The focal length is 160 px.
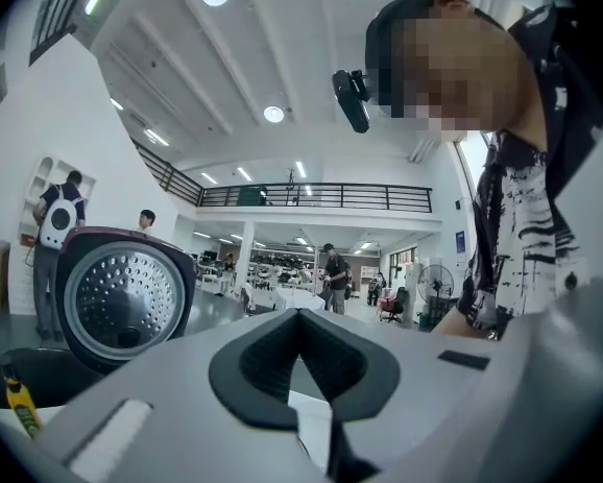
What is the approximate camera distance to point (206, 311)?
2853mm

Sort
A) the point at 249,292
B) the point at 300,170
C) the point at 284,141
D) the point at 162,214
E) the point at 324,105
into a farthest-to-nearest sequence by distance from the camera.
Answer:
the point at 300,170
the point at 284,141
the point at 324,105
the point at 162,214
the point at 249,292

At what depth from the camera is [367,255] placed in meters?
6.817

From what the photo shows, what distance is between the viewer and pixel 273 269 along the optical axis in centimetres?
421.2

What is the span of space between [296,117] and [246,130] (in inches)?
87.05

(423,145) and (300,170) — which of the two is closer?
(423,145)

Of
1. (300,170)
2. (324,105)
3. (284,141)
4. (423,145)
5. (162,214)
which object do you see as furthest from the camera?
(300,170)

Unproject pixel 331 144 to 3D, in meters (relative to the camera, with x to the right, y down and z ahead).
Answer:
(1.031, -3.262, 4.732)

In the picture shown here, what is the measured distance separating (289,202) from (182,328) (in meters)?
4.997

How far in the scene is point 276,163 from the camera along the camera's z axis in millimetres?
6314

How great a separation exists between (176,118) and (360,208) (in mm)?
7567

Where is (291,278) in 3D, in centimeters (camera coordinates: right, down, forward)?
(-25.2, 95.0, 403.4)

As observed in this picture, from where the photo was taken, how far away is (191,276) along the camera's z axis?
0.292 meters

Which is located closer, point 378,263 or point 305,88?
point 305,88

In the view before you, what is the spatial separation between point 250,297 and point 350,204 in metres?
3.479

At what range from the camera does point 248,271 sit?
4.595 meters

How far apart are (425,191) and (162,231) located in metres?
6.716

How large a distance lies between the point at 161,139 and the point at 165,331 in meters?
8.615

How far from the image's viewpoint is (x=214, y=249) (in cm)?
831.0

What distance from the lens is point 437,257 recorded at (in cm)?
315.3

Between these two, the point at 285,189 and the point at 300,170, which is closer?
the point at 285,189

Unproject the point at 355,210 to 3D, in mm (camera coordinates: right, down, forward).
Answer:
(1324, -760, 3728)

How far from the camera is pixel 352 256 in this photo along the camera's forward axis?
7082 millimetres
